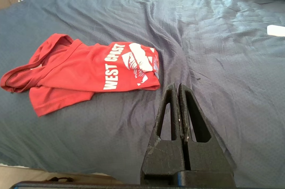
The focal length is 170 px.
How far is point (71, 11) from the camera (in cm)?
59.7
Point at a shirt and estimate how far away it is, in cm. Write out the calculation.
Location: (80, 70)
Endpoints: (0, 86), (156, 50)
Apparent size = √((156 - 0)² + (86 - 50)²) = 160 px
Real size ≈ 31.8 cm
Distance from the camera = focal length × real size / apparent size = 170 × 31.8 / 160 = 33.8 cm
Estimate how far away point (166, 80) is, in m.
0.371
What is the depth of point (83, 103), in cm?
32.6
